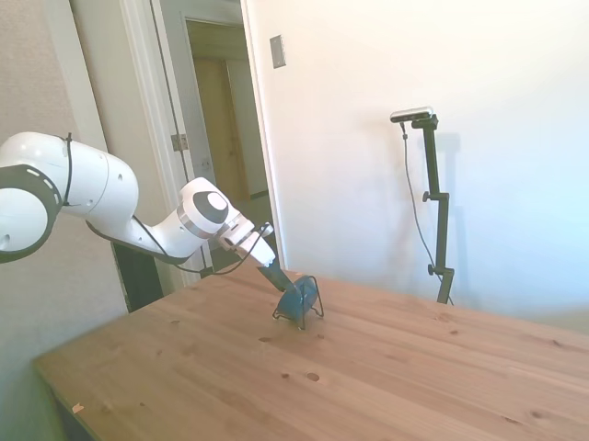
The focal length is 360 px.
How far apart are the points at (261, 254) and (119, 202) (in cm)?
32.1
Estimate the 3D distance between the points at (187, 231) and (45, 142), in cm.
31.4
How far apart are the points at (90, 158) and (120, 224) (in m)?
0.13
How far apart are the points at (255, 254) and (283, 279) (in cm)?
10.7
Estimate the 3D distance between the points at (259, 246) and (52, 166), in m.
0.42
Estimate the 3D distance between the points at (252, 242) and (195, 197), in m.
0.15
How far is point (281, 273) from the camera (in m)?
0.84
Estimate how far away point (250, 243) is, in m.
0.79
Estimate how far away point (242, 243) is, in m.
0.80
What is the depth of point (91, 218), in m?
0.57
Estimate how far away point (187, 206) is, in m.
0.75
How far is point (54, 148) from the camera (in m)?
0.49
